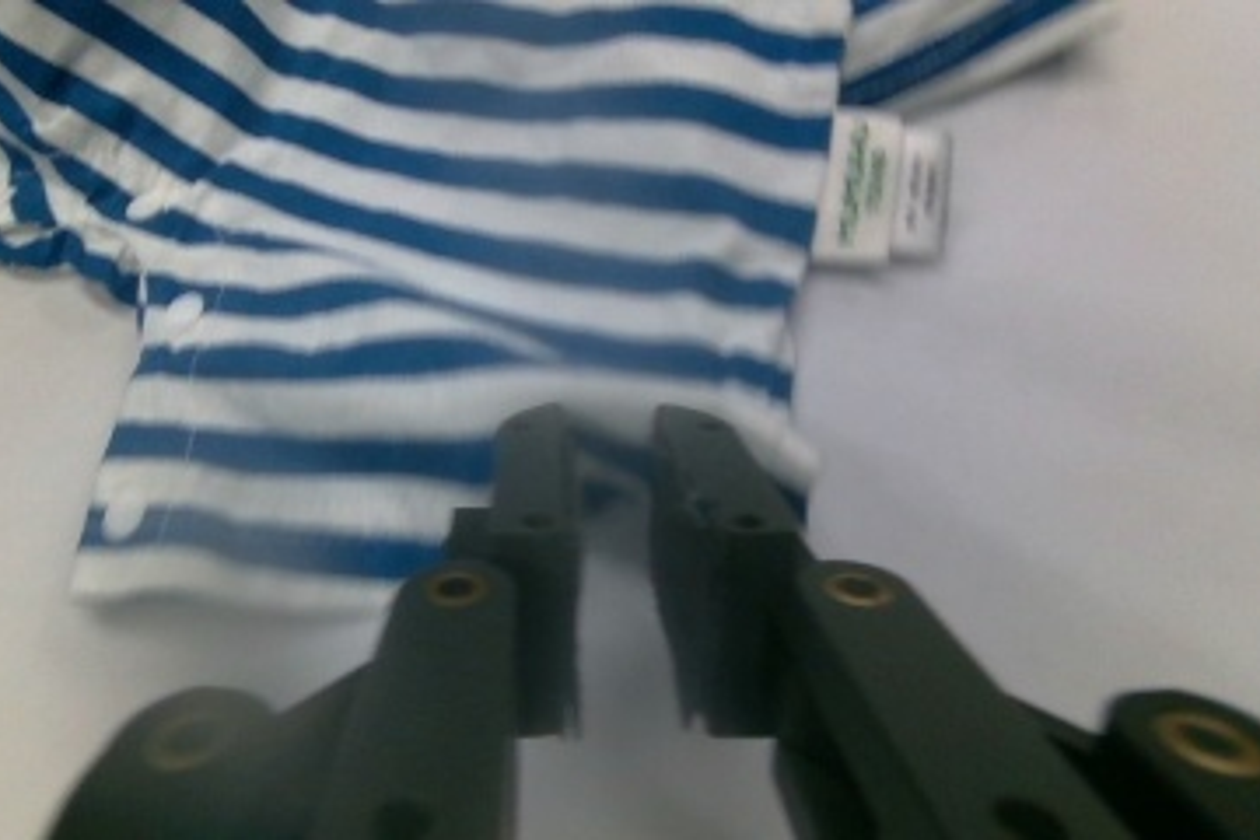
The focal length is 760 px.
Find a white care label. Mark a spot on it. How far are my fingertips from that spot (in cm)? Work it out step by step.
Where the fingertips would meet: at (601, 463), depth ≈ 11.2 cm
White care label: at (883, 197), depth ≈ 16.0 cm
Ahead = object depth - fingertip depth = 16.0 - 11.2 = 4.8 cm
Right of the fingertips ≈ 6.3 cm
Down from the fingertips ≈ -5.3 cm
Distance = √(ahead² + right² + down²) = √(4.8² + 6.3² + (-5.3)²) = 9.5 cm
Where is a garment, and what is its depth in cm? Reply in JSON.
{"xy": [442, 215], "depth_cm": 18.0}
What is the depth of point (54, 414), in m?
0.16
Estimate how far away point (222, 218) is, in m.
0.19
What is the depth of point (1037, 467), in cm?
13.0
